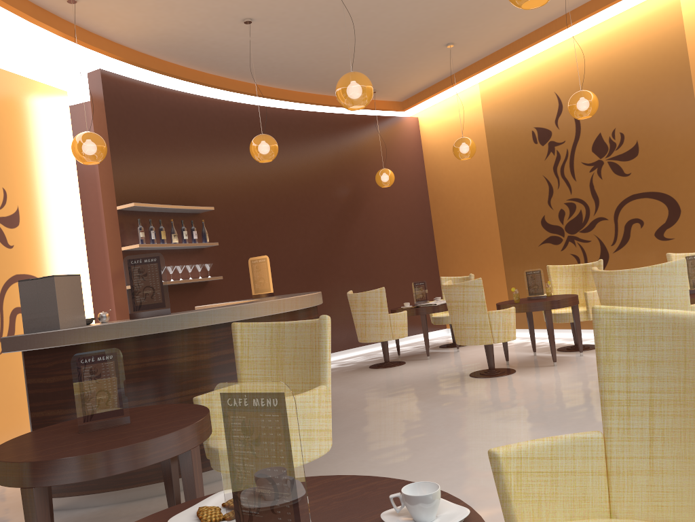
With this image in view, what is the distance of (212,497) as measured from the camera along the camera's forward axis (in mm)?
1471

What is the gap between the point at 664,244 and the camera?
22.8 feet

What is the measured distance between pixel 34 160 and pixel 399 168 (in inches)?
221

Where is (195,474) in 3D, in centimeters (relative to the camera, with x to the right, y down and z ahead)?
(-61, 86, 242)

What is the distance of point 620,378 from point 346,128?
8413 millimetres

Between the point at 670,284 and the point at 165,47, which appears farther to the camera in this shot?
the point at 165,47

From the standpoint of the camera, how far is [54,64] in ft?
21.3

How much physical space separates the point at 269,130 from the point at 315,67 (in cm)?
122

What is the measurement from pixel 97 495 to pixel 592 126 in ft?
22.4

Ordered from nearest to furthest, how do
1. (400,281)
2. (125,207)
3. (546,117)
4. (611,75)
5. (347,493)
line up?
(347,493)
(125,207)
(611,75)
(546,117)
(400,281)

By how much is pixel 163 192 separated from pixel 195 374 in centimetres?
388

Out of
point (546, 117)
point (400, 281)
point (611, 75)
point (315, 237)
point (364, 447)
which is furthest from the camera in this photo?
point (400, 281)

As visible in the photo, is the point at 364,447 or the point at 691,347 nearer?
the point at 691,347

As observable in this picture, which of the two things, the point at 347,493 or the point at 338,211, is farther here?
the point at 338,211

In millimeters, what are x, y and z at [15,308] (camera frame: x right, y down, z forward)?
(-3315, 478, 6018)

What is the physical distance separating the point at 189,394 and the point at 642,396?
9.44 feet

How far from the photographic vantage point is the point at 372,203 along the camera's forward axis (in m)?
9.79

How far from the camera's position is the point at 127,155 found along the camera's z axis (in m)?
6.76

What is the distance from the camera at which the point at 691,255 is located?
16.6 ft

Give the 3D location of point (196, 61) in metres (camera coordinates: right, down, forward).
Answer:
(-1.82, -2.40, 7.24)

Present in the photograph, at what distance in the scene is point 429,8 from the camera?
661 centimetres

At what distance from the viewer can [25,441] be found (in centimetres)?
254

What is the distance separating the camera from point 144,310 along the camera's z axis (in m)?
3.93
